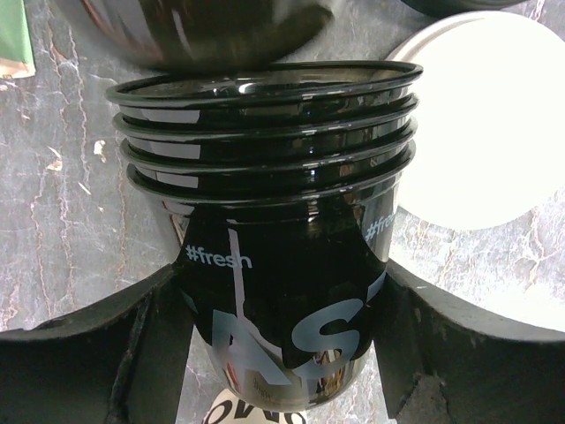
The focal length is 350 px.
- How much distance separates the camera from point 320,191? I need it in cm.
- 7.9 cm
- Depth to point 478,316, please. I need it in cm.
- 7.9 cm
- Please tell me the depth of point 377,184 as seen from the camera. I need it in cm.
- 8.7 cm
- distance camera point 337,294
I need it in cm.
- 9.8 cm
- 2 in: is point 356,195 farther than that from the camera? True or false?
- true
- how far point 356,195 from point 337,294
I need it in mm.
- 30 mm
